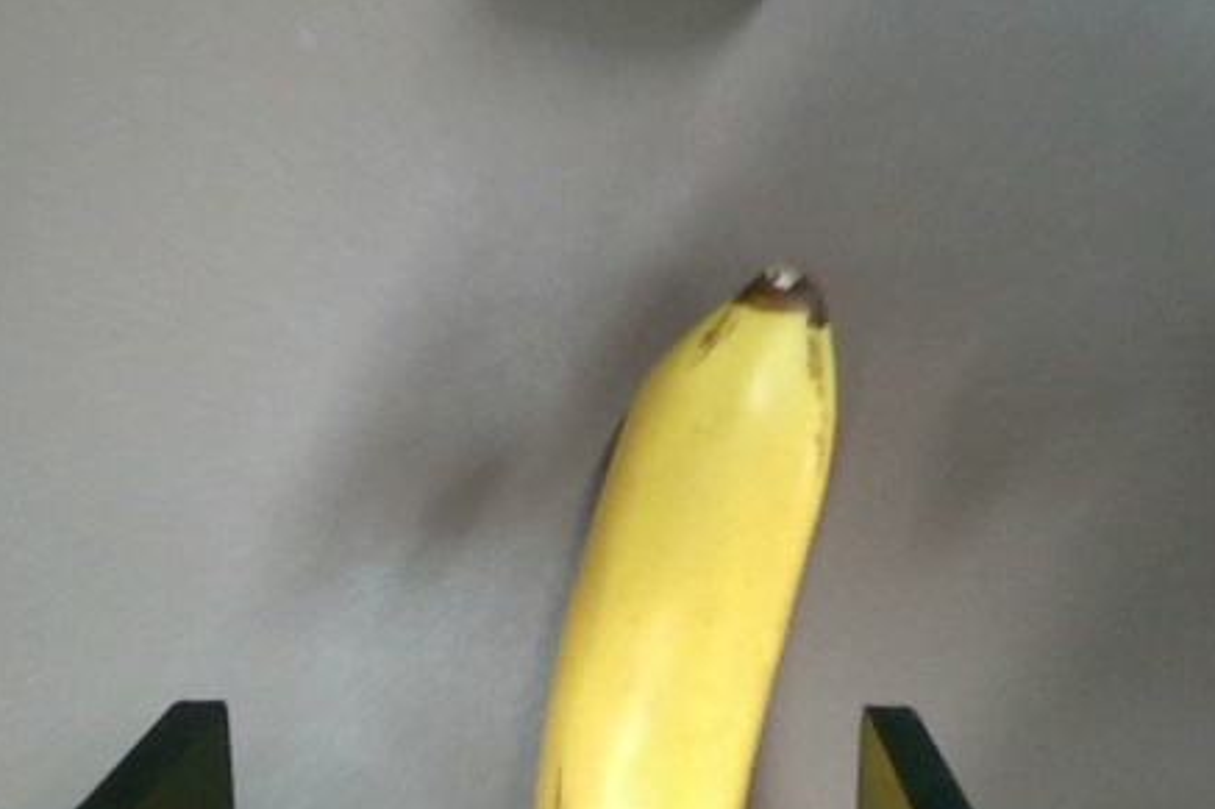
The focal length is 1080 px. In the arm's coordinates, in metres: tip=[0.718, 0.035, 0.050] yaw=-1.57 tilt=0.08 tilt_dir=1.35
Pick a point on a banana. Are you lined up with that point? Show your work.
Banana: pixel (690, 624)
Spot straight below the gripper: (561, 720)
Gap right in the picture ≈ 0.022 m
Gap up in the picture ≈ 0.018 m
Picture right, in the arm's axes = (cos(yaw), sin(yaw)) = (cos(-1.57), sin(-1.57)) = (0.001, -1.000)
Picture up, in the arm's axes = (-sin(yaw), cos(yaw)) = (1.000, 0.001)
Move = gap right × picture right + gap up × picture up = 0.022 × (0.001, -1.000) + 0.018 × (1.000, 0.001) = (0.018, -0.022) m
Goal = tip + move = (0.718, 0.035) + (0.018, -0.022) = (0.736, 0.013) m
Distance to move = √(0.018² + (-0.022)²) = 0.028 m
Lined up (within 0.02 m)? 0.028 ≥ 0.02, so no
